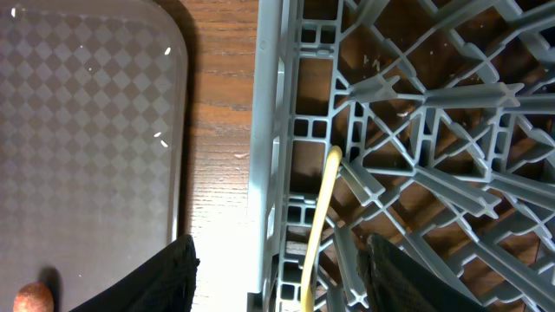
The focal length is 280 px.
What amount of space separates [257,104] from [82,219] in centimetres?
22.8

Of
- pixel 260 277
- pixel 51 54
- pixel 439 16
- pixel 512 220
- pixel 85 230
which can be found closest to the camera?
pixel 260 277

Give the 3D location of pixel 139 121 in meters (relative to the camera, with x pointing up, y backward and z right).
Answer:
(0.028, -0.236, -0.114)

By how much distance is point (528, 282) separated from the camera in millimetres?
163

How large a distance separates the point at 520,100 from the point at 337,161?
0.128m

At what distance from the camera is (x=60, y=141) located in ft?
0.809

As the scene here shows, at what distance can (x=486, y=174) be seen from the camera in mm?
197

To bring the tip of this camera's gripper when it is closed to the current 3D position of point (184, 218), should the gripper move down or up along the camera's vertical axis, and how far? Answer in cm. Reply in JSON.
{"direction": "down", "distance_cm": 2.2}

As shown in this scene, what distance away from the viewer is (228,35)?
0.221m

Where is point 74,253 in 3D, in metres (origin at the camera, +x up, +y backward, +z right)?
(-0.093, -0.262, -0.189)

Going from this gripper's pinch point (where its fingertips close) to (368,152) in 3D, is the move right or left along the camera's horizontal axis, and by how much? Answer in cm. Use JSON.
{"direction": "right", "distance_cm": 6.8}

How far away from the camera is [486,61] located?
0.589ft

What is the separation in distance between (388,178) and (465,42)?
0.113 metres

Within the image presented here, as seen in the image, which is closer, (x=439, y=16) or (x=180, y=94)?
(x=439, y=16)

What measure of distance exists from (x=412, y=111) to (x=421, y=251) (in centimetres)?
9.6

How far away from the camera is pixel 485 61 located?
0.589 feet

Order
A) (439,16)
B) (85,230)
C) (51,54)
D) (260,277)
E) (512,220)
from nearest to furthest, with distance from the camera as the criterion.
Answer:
1. (260,277)
2. (439,16)
3. (512,220)
4. (51,54)
5. (85,230)

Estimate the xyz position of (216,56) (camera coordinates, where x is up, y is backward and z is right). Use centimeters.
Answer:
(7.8, -22.4, -4.7)

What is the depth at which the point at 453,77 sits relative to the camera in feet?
0.649

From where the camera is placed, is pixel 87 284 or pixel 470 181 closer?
pixel 470 181

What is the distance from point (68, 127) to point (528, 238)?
39.1 cm

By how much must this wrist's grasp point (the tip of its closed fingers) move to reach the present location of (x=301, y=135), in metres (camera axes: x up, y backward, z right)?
(0.049, -0.116, 0.020)

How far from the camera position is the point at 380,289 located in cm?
8.2

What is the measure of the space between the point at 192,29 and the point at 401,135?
18.1cm

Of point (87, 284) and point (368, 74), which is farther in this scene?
point (87, 284)

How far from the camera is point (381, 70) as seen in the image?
19.1 cm

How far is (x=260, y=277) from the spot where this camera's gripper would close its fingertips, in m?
0.052
